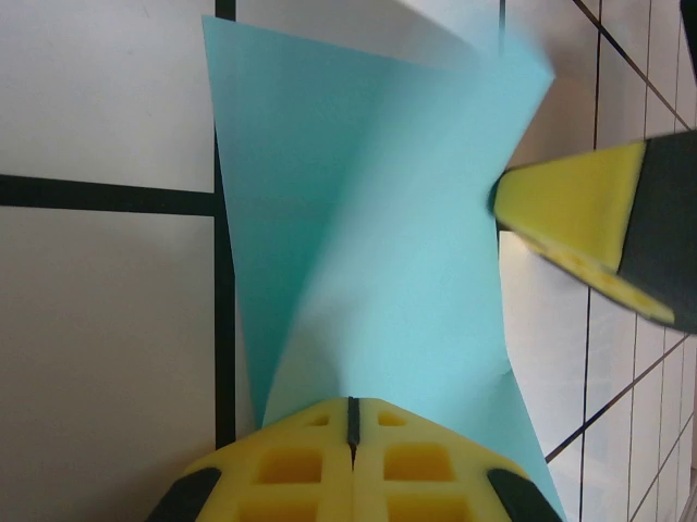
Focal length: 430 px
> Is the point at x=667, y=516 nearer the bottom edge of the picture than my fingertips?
Yes.
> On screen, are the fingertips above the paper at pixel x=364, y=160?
No.
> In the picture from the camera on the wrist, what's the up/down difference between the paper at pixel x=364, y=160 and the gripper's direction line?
Jog 0.049m up.
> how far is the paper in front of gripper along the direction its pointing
About 0.032m along the axis.
